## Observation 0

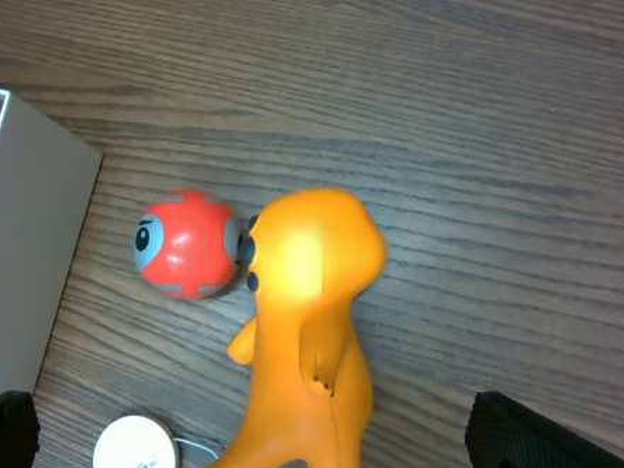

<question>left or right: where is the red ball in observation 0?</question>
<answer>left</answer>
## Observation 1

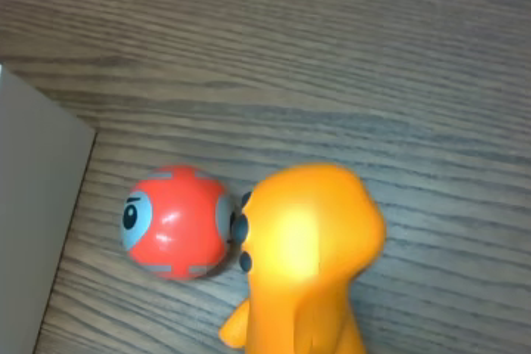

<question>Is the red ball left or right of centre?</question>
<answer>left</answer>
